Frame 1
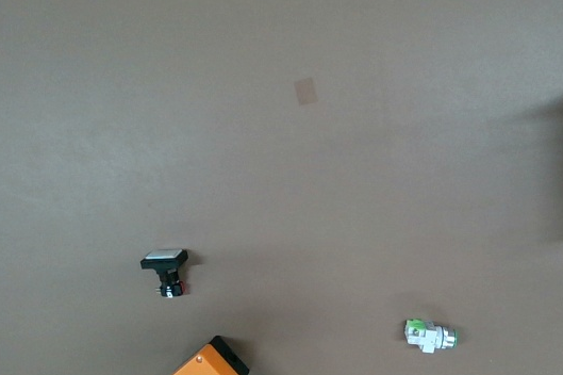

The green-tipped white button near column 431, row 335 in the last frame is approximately 39 millimetres in width.
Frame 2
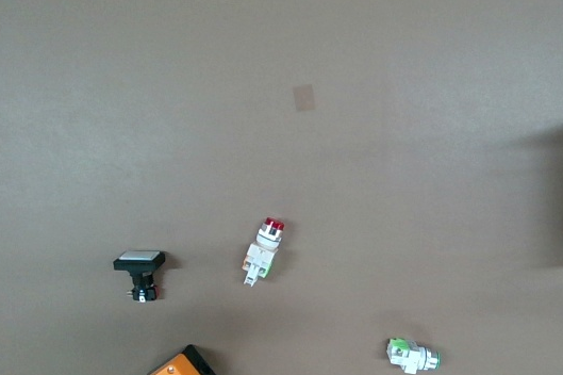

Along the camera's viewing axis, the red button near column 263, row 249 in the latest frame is 492 millimetres out.
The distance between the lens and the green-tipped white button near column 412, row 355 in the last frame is 510 millimetres.
